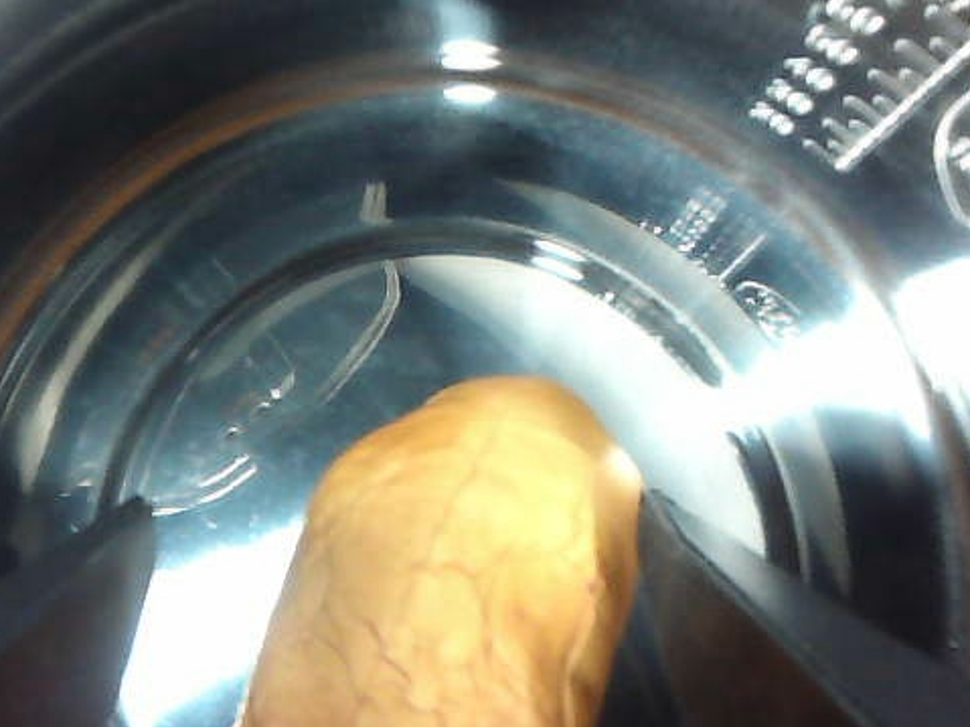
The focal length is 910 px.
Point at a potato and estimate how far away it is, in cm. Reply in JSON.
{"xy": [452, 610], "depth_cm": 10.9}
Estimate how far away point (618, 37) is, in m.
0.148
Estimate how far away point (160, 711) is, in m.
0.176
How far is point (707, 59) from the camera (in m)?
0.144
